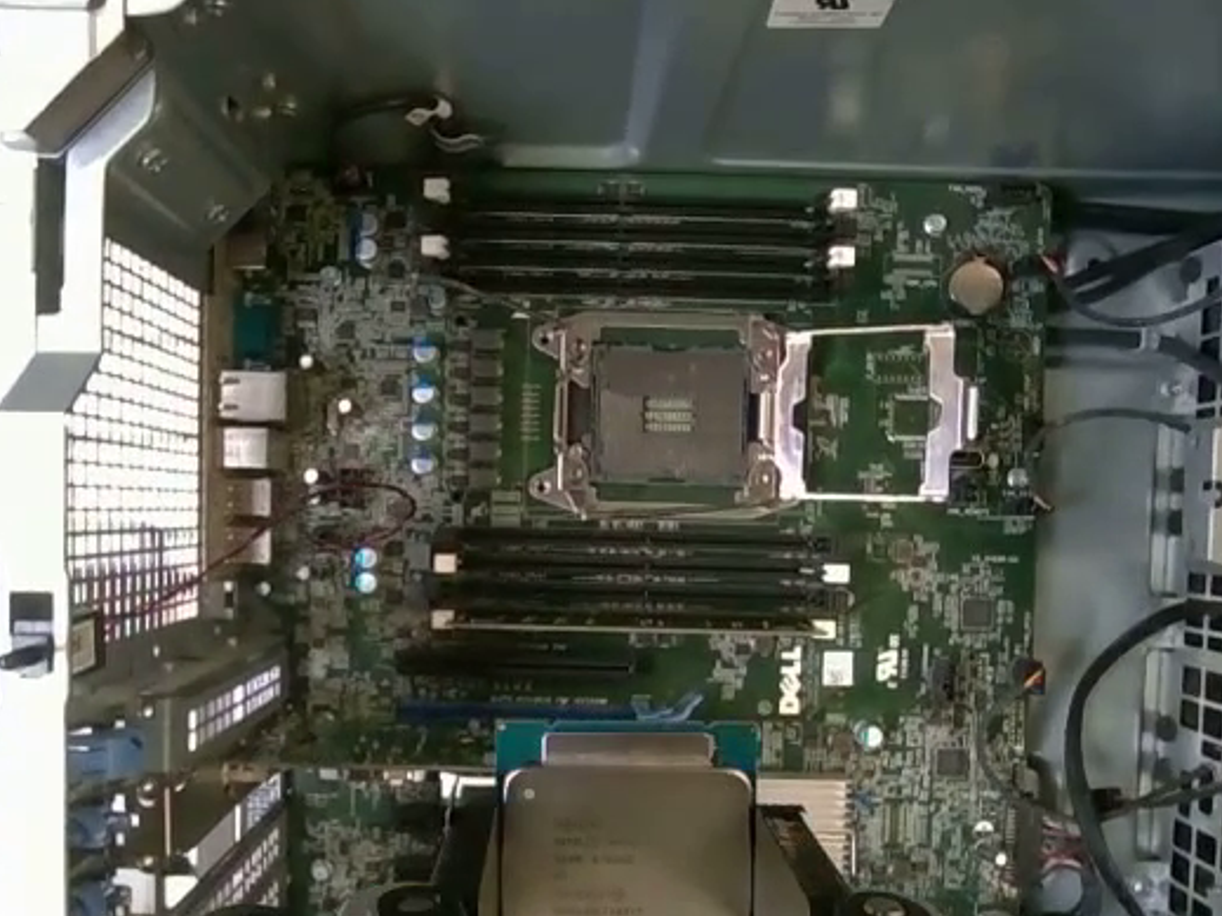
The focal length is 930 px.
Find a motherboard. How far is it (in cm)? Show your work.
Location: (634, 448)
Edges: (230, 521), (1032, 556)
Span in pixels = √((1032 − 230)² + (556 − 521)²) = 803 px
Physical span ≈ 30.3 cm
Depth = focal length × physical span / span in pixels = 930 × 30.3 / 803 = 35.1 cm
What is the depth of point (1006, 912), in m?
0.360
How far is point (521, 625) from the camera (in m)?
0.352
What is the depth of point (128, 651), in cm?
26.6
